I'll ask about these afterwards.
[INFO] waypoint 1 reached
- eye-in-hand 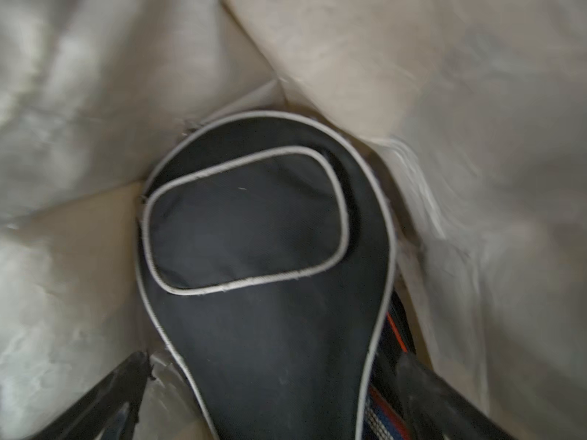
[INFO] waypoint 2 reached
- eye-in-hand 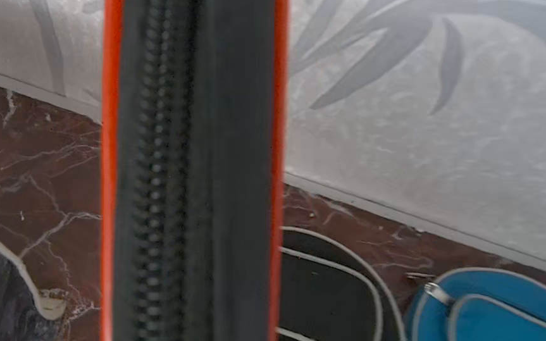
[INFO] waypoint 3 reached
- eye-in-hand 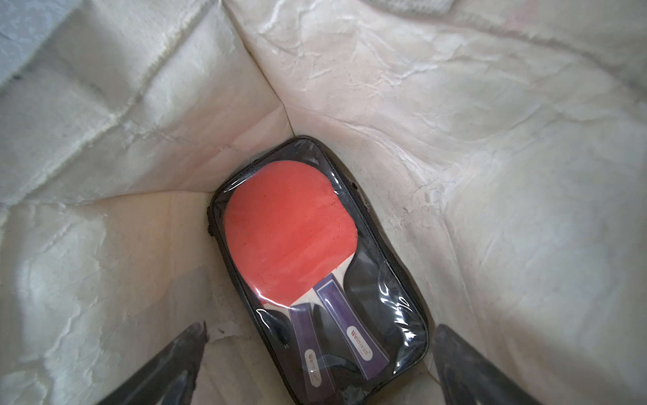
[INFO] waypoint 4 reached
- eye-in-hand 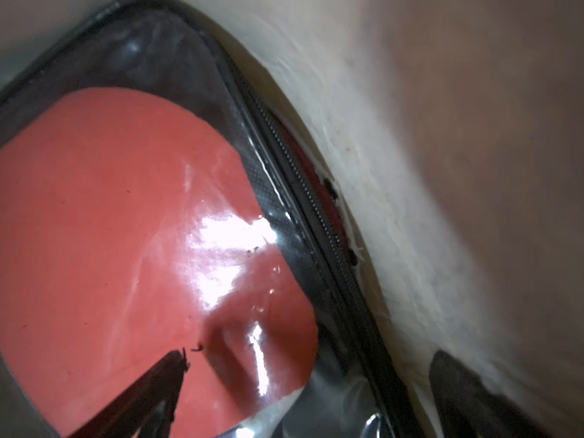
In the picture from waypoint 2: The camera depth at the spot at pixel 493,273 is fifty centimetres.
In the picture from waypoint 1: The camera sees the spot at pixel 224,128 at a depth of eighteen centimetres.
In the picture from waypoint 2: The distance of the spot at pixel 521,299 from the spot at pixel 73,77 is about fifty-six centimetres.
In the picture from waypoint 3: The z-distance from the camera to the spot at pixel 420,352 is twenty-three centimetres.
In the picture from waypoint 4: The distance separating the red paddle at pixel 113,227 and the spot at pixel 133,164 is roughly three centimetres.
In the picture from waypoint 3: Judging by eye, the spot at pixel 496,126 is ten centimetres from the camera.
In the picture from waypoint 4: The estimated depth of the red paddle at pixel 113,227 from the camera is twelve centimetres.
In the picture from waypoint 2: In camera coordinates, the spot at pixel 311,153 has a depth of fifty-four centimetres.
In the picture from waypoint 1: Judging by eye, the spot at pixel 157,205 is eighteen centimetres from the camera.
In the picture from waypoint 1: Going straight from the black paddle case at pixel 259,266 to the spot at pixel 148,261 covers nine centimetres.
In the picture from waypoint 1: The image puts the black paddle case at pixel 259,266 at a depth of seventeen centimetres.
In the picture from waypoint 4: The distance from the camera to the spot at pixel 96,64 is eleven centimetres.
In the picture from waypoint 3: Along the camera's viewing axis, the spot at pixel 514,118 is nine centimetres out.
